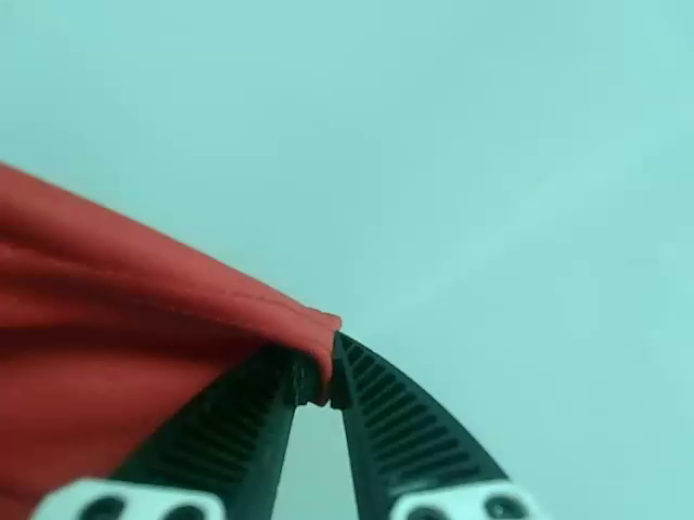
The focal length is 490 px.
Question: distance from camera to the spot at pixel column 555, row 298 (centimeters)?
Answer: 34.7 centimeters

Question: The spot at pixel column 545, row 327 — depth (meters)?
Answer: 0.352 meters

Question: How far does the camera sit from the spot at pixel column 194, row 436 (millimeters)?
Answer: 89 millimeters

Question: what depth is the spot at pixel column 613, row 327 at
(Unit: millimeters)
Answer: 355 millimeters

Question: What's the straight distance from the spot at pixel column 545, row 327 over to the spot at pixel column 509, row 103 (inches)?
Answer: 6.2 inches

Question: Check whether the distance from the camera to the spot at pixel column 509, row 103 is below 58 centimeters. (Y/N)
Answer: Y

